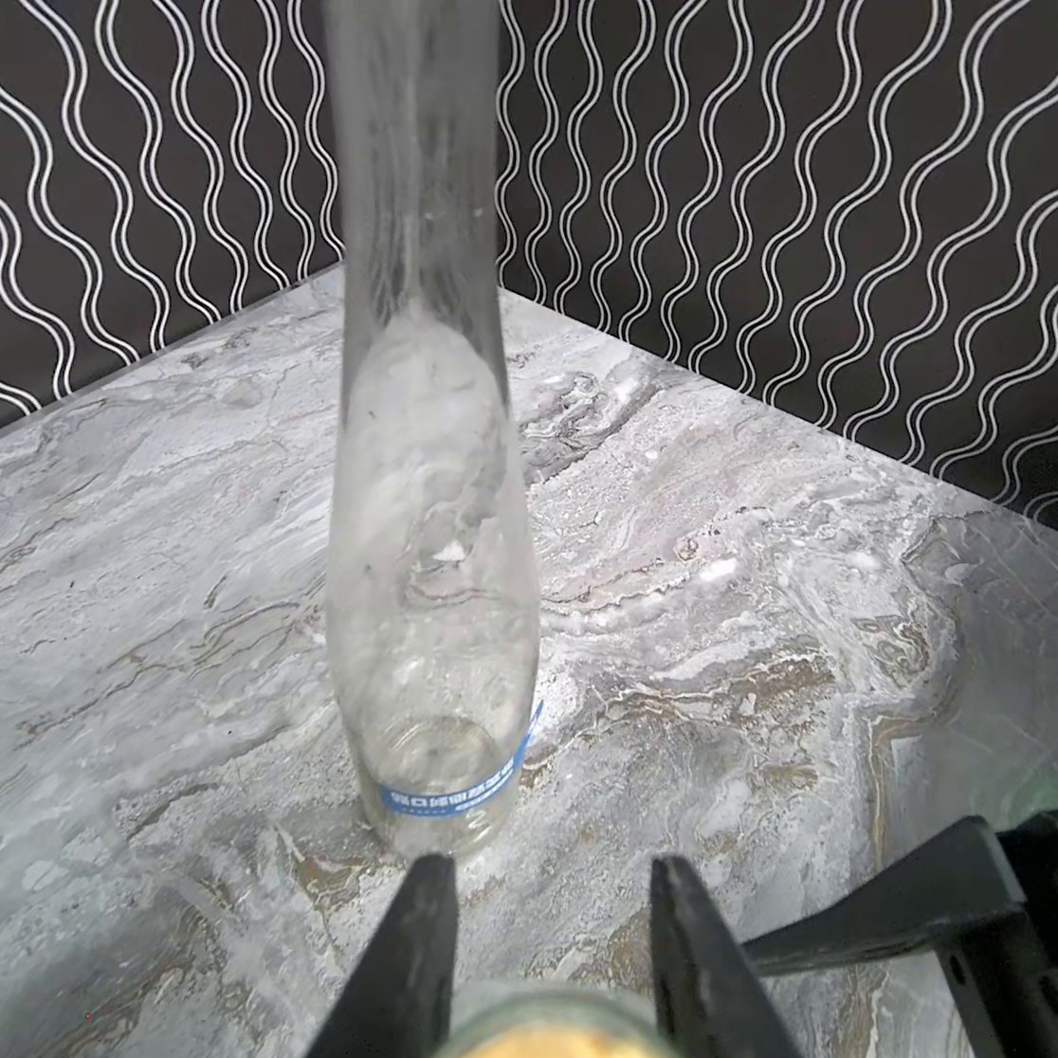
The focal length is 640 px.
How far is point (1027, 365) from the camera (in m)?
0.494
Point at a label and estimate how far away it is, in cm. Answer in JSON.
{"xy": [453, 803], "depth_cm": 23.9}
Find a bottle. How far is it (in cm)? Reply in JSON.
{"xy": [434, 574], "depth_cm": 17.1}
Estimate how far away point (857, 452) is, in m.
0.542
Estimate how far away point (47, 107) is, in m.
0.430
